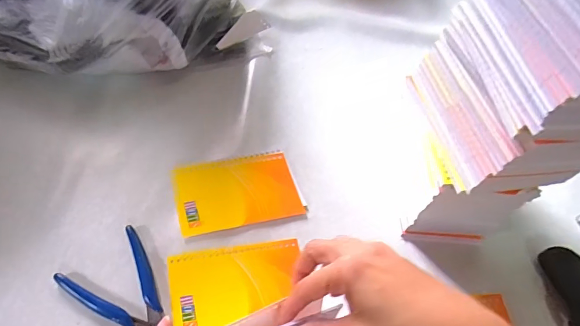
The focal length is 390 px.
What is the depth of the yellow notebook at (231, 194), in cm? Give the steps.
Edge pixels: (175, 203), (295, 180)
Actual size ~ 12.9 cm
Apparent size = sqrt((295 - 175)**2 + (203 - 180)**2) = 122 px
Distance from the camera = focal length * actual size / apparent size = 390 * 12.9 / 122 = 41.2 cm
